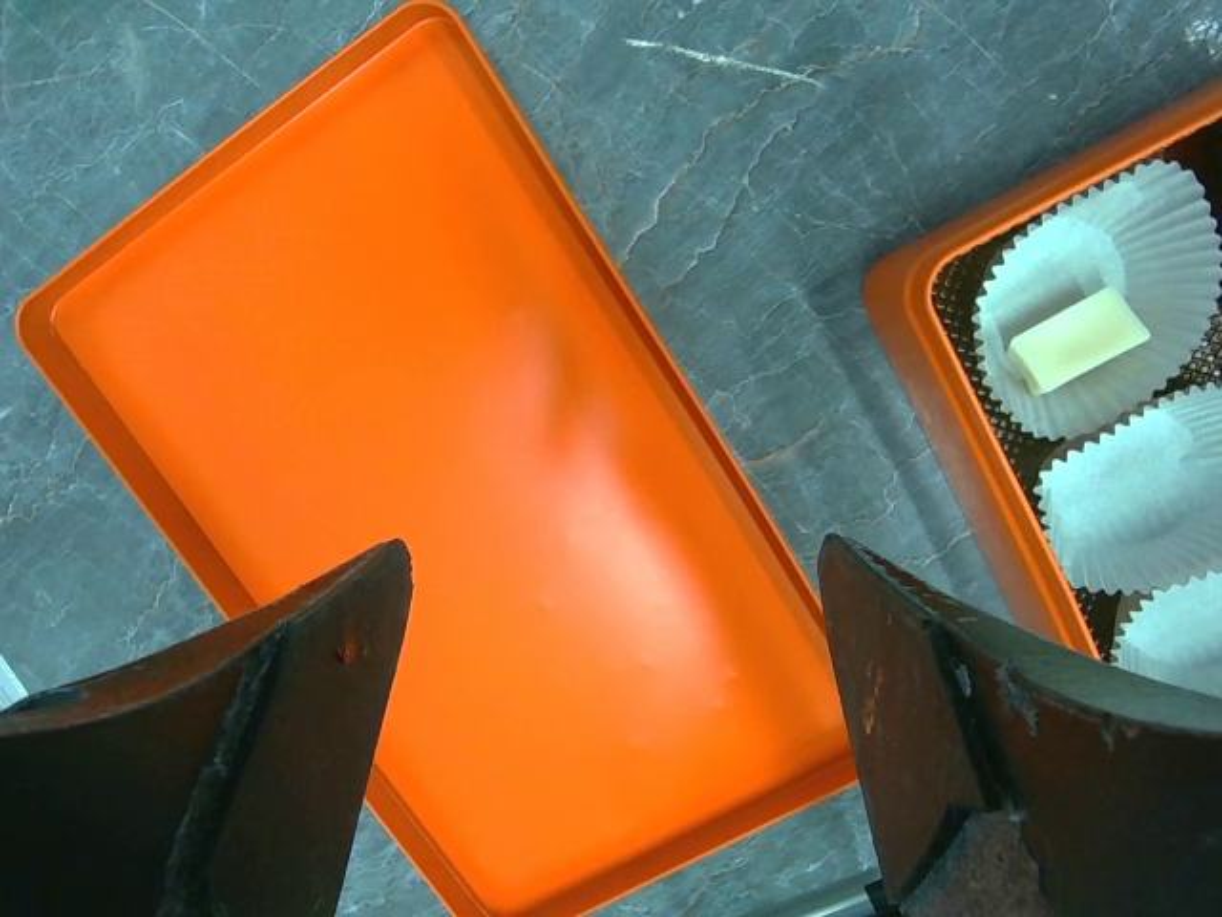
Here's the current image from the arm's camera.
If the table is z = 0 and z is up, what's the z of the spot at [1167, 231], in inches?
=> 0.9 inches
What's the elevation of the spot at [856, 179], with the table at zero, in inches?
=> 0.0 inches
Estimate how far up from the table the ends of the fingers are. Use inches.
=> 5.3 inches
